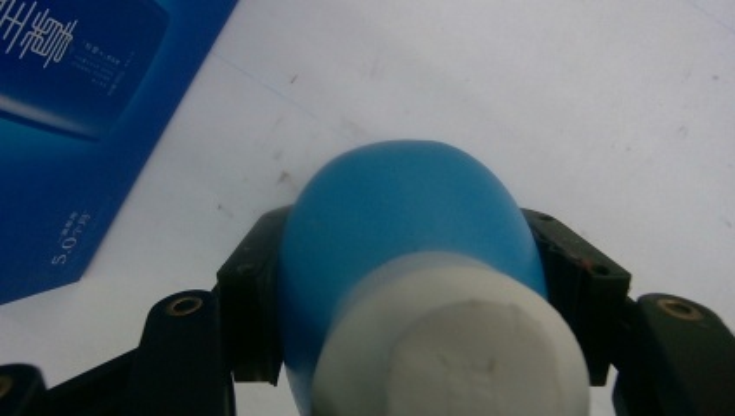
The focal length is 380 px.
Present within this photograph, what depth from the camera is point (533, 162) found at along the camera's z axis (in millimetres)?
239

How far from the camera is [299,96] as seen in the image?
0.23m

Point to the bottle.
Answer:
(408,252)

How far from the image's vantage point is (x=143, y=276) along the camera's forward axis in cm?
23.5

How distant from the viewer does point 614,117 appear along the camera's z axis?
23.7 centimetres

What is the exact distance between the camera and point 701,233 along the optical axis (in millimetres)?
245

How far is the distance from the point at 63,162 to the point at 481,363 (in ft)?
0.66

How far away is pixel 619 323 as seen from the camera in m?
0.08

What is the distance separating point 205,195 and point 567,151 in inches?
9.04

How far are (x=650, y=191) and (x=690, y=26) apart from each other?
105mm

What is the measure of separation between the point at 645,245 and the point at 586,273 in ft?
0.70

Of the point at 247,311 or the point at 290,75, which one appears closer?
the point at 247,311

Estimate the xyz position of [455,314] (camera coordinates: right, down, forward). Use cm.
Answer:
(1.3, 1.6, 5.6)

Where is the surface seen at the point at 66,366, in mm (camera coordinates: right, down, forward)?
(-196, 103, 243)

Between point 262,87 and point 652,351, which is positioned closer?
point 652,351

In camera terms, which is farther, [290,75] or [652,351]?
[290,75]

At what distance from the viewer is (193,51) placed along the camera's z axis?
0.21 meters

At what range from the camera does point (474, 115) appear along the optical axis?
235 mm
